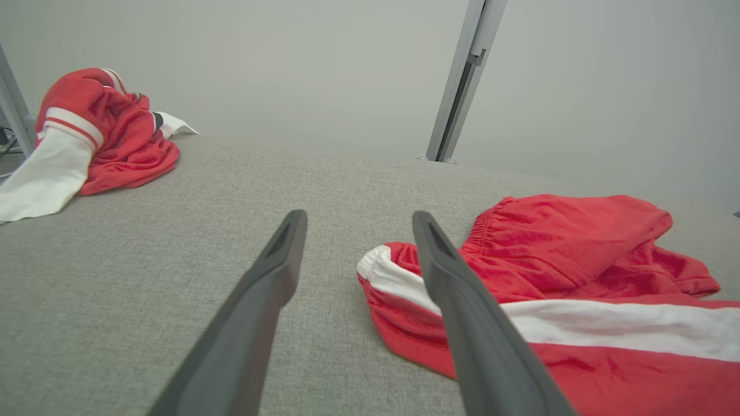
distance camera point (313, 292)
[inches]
7.5in
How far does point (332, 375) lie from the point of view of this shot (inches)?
6.0in
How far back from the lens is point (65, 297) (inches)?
6.5in
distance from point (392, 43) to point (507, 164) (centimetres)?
42.7cm
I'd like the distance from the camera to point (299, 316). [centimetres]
17.7cm
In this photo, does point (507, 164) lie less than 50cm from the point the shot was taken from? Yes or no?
No
